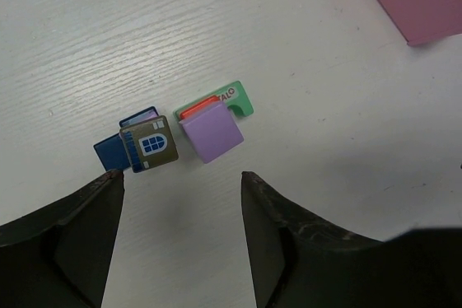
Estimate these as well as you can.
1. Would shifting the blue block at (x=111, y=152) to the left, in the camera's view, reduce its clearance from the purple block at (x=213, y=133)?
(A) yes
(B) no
B
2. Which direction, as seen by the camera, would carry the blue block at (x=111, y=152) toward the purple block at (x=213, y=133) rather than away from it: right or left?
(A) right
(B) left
A
